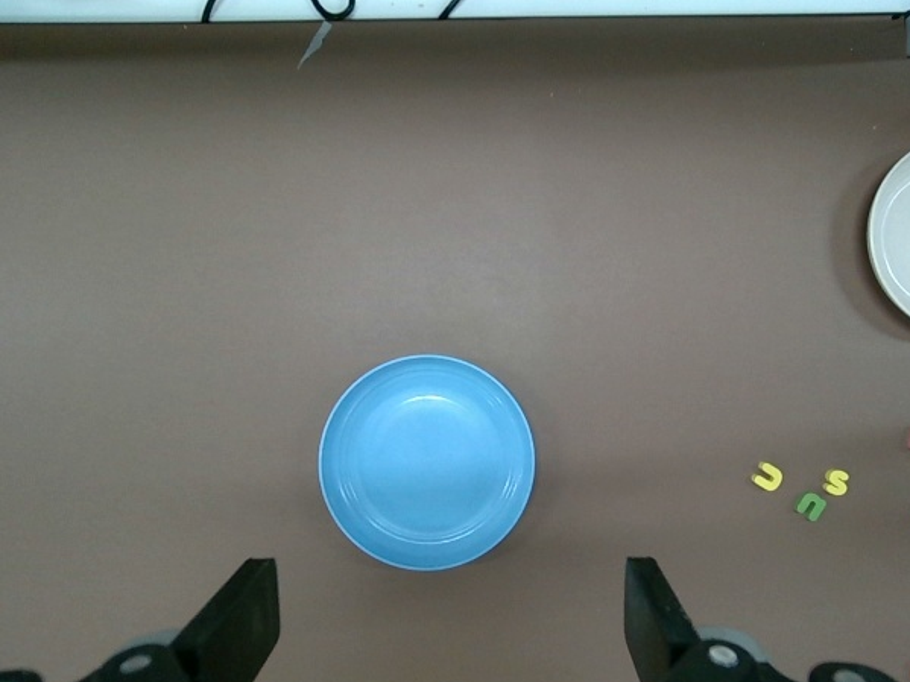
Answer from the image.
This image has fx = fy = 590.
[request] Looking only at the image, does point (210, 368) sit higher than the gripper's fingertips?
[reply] yes
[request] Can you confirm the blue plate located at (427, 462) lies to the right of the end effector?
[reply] no
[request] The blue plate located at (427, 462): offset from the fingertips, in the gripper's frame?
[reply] left 5.0 centimetres, down 8.1 centimetres and forward 38.5 centimetres
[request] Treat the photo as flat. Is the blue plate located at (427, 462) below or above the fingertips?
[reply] above
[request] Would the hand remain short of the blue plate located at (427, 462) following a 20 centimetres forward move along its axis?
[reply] yes
